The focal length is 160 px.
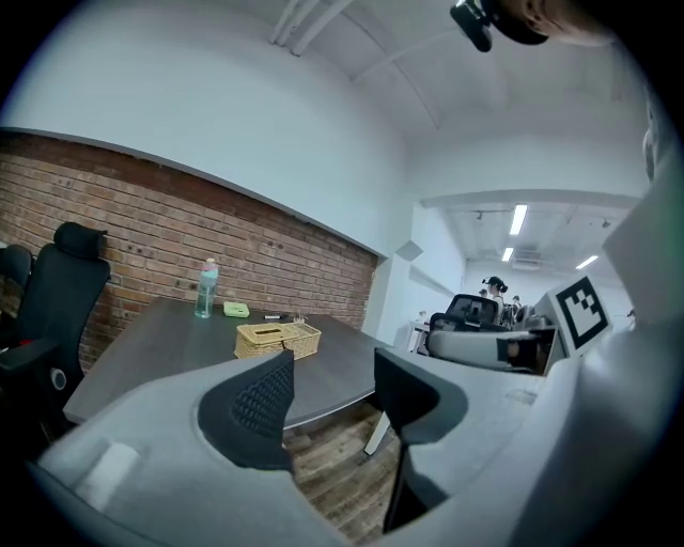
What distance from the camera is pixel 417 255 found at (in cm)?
179.6

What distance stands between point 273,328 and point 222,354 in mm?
189

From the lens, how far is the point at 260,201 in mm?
911

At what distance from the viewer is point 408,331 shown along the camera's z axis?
2.421 metres

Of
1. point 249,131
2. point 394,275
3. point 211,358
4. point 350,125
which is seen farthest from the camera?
point 394,275

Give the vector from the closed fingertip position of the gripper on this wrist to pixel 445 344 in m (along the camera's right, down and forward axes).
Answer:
(0.091, 0.015, 0.017)

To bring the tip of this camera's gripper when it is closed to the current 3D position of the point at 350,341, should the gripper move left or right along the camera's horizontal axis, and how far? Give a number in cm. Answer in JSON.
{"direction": "right", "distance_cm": 5.2}

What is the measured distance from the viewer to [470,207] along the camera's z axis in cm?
260.6

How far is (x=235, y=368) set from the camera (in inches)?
2.45

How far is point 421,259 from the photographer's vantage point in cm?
225.5

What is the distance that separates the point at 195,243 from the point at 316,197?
79.4cm

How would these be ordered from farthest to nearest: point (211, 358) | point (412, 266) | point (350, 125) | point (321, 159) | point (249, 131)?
point (412, 266) > point (350, 125) > point (321, 159) > point (249, 131) > point (211, 358)

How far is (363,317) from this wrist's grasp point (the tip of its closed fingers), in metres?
1.676

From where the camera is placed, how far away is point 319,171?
1008 mm

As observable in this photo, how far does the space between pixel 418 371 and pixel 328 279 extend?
128.3 cm

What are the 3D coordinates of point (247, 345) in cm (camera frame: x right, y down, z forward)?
(-26.6, 21.4, 40.6)

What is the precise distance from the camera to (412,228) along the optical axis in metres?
1.506

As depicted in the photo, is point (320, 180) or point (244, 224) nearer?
point (244, 224)

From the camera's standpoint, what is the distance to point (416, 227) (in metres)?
1.564

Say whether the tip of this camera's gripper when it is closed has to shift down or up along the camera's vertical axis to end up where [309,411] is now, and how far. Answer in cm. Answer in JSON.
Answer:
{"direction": "down", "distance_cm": 27.8}

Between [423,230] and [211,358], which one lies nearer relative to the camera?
[211,358]

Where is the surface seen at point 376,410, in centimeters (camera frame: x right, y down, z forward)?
(33.8, 126.6, 117.8)

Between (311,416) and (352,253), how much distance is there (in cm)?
130.0

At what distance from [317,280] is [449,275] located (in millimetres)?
3691

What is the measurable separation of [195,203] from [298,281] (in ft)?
2.710

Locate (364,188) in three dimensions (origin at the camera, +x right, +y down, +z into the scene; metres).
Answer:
(0.224, -0.734, 1.317)

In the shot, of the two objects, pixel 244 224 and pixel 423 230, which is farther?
pixel 423 230
